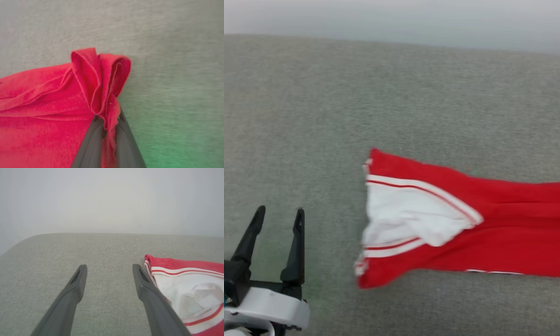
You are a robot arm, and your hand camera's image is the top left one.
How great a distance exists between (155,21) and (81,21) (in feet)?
0.30

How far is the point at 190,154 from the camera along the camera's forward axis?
90 millimetres

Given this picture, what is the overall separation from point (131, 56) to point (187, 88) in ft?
0.19

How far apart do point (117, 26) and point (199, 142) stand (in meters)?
0.14

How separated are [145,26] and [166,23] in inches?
0.83

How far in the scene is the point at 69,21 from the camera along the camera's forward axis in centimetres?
15.7

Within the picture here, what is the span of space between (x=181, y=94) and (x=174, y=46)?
48 millimetres

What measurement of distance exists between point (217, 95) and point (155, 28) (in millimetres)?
84

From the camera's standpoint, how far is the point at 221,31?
0.352 feet

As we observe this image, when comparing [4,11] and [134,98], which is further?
[4,11]

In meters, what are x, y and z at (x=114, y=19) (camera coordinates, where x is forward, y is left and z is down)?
(0.139, -0.003, -0.077)

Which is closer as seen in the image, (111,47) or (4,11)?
(111,47)

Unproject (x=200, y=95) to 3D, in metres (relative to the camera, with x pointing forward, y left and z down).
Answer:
(0.098, -0.074, 0.010)

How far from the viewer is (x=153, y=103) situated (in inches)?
4.11

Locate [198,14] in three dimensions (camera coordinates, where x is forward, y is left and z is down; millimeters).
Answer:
(117, -89, -72)

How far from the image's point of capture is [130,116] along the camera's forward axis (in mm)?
106

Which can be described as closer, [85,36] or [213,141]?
[213,141]

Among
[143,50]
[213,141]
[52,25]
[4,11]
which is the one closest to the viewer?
[213,141]

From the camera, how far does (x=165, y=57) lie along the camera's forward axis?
11.2 centimetres

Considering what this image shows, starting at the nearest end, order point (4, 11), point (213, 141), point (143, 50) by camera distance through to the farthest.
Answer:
point (213, 141) < point (143, 50) < point (4, 11)

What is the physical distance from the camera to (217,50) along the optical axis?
0.10 metres

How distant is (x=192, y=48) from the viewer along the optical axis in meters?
0.11

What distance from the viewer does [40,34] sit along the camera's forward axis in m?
0.17
